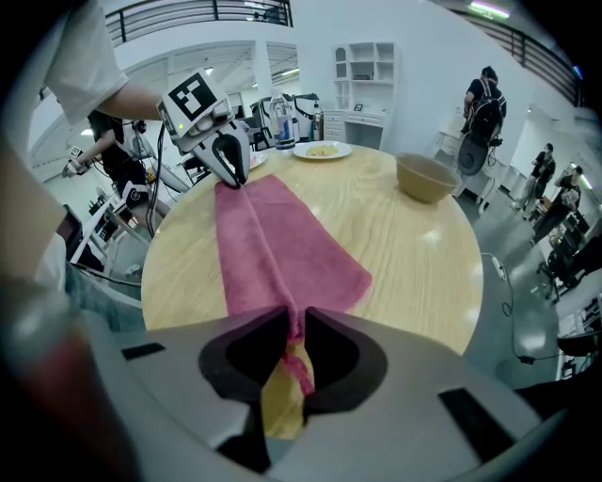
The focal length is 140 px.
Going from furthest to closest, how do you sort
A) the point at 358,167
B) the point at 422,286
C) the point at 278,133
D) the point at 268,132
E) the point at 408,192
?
the point at 268,132, the point at 278,133, the point at 358,167, the point at 408,192, the point at 422,286

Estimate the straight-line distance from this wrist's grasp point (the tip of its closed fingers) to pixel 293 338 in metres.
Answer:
0.04

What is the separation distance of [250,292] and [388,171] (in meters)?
0.33

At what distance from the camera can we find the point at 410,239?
0.474 feet

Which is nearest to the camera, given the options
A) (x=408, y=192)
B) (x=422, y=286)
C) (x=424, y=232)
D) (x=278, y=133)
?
(x=422, y=286)

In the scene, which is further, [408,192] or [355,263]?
[408,192]

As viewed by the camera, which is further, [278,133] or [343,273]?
[278,133]

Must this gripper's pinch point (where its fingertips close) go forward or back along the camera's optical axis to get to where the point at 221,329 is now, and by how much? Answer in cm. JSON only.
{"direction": "back", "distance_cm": 4.5}

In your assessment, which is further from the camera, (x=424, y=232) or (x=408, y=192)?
(x=408, y=192)

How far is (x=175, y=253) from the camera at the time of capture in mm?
174

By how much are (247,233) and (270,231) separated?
3.0 centimetres

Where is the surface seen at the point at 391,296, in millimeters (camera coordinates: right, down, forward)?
(84, 53, 110)

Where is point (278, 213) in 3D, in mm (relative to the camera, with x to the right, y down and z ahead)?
(-29, -34, 196)

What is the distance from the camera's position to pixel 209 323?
6.4cm

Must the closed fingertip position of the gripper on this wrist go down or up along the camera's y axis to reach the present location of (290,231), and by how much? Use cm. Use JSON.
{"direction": "up", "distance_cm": 6.1}

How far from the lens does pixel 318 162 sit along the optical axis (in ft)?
0.99

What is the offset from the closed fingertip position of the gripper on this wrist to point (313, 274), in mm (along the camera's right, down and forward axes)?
(21, -16, 33)

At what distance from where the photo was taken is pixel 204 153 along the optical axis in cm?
18.2

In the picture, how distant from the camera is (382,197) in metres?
0.20

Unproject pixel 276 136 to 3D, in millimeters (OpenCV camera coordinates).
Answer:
(-66, -282, 345)

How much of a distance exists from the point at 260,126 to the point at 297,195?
8.230ft

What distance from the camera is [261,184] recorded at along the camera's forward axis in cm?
25.6

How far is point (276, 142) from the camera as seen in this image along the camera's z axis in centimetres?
35.9

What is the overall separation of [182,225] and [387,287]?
1.059 feet

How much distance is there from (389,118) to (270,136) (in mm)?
1814

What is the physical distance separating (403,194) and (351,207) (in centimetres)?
10.6

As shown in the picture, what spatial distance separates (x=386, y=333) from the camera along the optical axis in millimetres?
57
